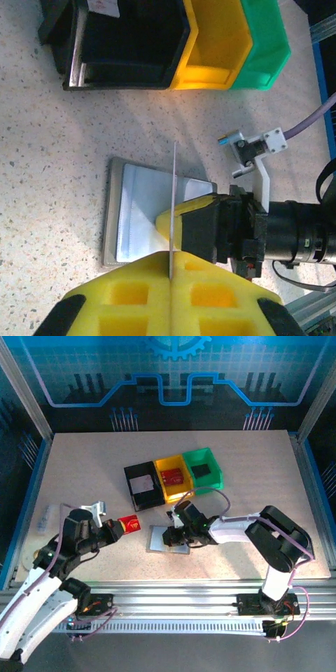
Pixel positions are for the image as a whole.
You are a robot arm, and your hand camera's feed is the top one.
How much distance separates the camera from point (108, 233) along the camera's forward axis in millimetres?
254

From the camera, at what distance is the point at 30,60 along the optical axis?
0.238 metres

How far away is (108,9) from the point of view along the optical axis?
29.4 centimetres

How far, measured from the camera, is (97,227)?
25.2cm

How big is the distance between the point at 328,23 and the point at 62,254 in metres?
0.931

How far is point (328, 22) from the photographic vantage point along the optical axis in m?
0.787

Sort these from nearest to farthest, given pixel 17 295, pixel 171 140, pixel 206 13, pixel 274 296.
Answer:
pixel 274 296 → pixel 17 295 → pixel 171 140 → pixel 206 13

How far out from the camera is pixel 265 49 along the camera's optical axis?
0.446 metres

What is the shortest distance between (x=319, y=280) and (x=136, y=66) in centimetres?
53.4

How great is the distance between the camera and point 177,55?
0.279m

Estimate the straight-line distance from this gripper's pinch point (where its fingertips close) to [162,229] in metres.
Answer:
0.186

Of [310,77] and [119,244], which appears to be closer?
[119,244]

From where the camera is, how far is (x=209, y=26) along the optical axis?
0.376m

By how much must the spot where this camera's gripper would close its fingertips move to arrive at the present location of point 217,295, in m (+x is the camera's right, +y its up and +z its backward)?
(0.012, 0.001, 0.022)

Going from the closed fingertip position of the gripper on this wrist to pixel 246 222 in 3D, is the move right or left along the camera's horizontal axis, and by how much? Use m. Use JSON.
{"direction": "right", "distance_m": 0.071}

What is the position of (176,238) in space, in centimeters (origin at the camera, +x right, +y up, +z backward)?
(0.8, -6.8, -26.3)

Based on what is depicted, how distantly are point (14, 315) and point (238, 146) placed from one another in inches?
8.72

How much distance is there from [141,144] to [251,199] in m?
0.130

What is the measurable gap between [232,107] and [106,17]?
0.232m

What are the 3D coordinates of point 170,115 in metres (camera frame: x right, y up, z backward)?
(0.003, 0.065, -0.340)

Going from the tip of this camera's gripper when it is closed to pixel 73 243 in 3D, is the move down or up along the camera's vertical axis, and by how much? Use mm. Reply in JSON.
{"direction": "down", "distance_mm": 32}

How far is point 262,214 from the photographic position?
0.733 feet

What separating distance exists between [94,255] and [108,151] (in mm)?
100

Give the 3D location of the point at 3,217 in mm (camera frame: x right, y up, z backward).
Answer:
(-125, -38, -204)

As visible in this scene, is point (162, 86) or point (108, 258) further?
point (162, 86)

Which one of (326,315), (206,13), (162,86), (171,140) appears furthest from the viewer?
(326,315)

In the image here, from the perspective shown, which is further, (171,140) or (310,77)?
(310,77)
